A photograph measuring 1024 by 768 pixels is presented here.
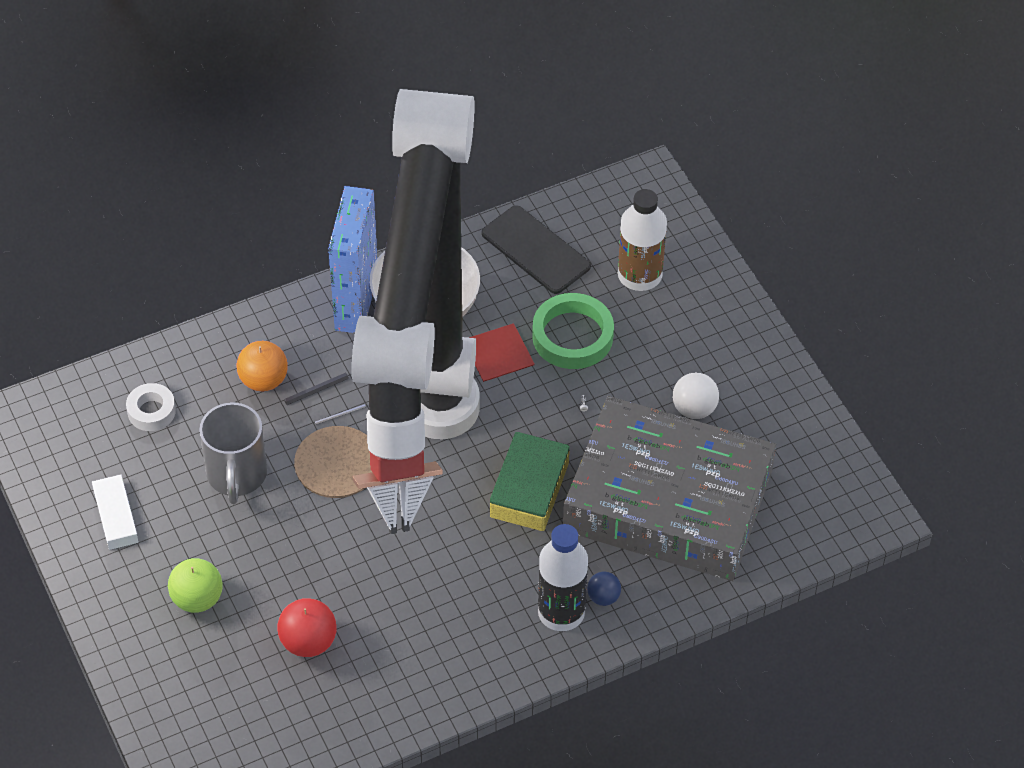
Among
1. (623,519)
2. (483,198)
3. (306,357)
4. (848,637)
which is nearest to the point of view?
(623,519)

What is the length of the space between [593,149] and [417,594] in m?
1.600

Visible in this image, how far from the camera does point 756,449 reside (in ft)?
10.214

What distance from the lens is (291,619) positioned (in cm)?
297.2

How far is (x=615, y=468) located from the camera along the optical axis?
3.096m

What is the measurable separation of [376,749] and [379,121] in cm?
181.6

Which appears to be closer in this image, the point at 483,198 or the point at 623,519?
the point at 623,519

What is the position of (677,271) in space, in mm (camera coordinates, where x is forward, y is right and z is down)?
(3348, 212, -144)

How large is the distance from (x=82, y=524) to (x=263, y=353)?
0.303 meters

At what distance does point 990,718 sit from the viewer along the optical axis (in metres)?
3.857

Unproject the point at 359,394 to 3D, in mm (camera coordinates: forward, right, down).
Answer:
(3230, -189, 13)

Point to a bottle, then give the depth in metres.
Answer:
(642, 242), 3.250 metres

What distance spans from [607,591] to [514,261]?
524mm

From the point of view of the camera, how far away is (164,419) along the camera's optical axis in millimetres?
3187

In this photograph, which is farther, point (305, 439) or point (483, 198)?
point (483, 198)

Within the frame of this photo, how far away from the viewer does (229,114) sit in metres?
4.542

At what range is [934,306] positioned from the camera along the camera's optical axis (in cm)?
430.7

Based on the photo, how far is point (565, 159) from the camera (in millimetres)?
4488
